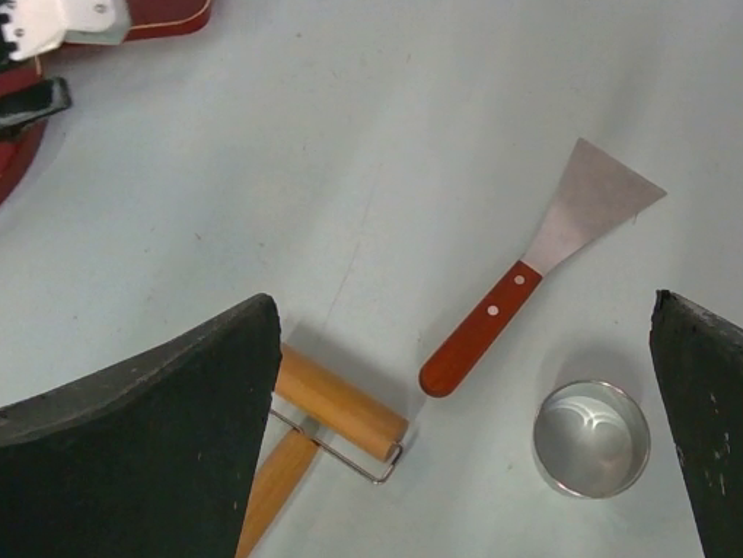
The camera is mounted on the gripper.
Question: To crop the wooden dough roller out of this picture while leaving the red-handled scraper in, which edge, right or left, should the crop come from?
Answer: left

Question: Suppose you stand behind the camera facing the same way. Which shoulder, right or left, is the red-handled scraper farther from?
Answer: left

